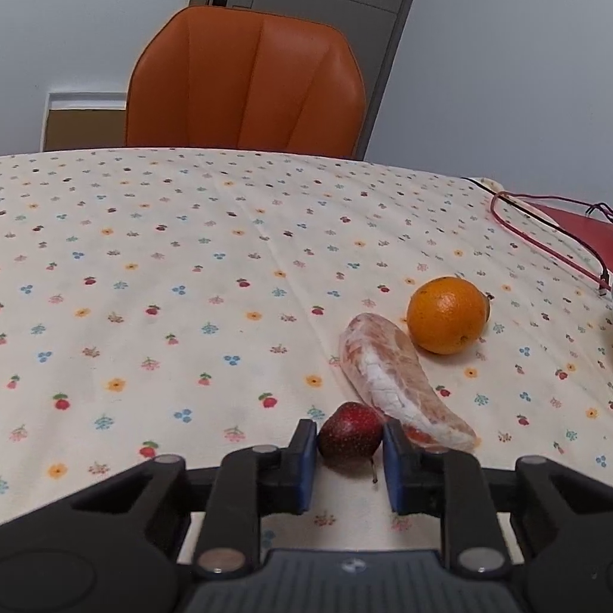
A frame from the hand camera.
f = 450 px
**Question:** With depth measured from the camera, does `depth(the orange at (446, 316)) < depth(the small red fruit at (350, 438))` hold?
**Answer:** no

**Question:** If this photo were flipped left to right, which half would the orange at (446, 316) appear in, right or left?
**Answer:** left

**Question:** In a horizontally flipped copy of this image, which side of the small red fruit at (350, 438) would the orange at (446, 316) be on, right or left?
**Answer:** left

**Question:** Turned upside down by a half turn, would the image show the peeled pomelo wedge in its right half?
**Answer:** no

